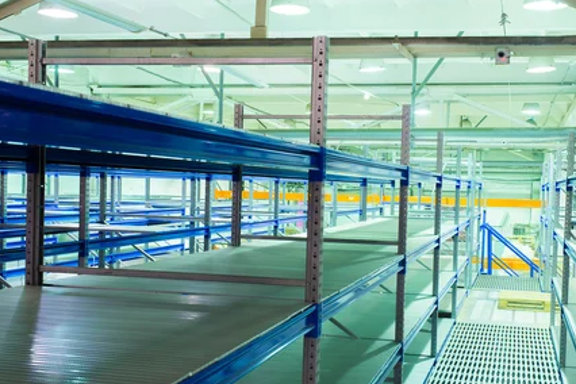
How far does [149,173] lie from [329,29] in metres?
2.63

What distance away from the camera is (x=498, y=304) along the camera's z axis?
950 cm

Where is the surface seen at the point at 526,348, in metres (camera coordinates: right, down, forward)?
(2.61, 1.71, 7.14)

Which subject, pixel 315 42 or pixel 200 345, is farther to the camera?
pixel 315 42

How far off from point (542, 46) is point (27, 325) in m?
4.44

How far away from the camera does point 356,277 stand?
3.53 metres

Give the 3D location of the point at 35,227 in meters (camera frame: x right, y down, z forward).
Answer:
(-1.08, 0.16, 2.94)

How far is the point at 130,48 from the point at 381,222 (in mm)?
4469

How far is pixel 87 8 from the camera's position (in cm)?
468

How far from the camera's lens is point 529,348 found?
7.14 meters

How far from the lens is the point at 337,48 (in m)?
5.61

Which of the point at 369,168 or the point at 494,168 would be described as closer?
the point at 369,168

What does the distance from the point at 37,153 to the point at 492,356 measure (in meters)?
5.38

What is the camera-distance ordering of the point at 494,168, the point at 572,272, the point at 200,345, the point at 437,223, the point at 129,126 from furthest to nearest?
the point at 494,168 > the point at 572,272 > the point at 437,223 > the point at 200,345 > the point at 129,126

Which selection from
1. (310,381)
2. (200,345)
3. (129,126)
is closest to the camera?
(129,126)

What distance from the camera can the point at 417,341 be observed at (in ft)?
23.1

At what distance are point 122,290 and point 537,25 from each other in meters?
6.05

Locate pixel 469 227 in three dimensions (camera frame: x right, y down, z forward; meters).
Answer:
(2.88, 0.57, 10.45)

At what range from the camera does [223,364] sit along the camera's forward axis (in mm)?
1808

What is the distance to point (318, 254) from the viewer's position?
269 cm

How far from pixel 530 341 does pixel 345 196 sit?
13.1m

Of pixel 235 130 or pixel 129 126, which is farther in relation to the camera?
pixel 235 130

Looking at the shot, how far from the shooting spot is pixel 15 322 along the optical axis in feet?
7.08
